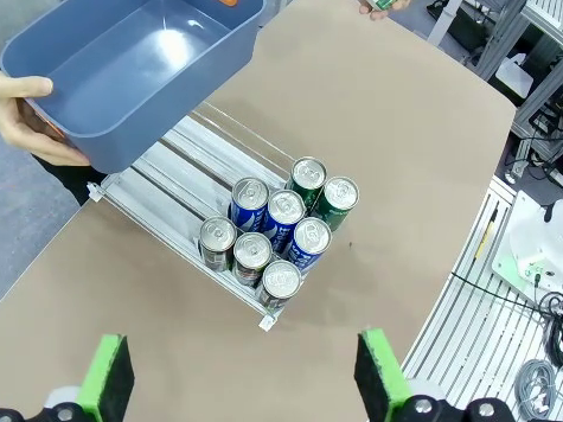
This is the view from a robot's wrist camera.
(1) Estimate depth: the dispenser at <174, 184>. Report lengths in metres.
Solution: 0.716
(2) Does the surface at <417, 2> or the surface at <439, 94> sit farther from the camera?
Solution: surface at <417, 2>
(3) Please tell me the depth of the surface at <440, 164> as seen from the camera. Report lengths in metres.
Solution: 0.823
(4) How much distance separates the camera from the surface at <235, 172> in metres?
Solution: 0.740
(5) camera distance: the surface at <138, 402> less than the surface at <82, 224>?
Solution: yep
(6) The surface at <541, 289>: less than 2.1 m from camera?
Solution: yep
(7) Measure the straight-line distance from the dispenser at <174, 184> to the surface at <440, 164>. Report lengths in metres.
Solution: 0.519
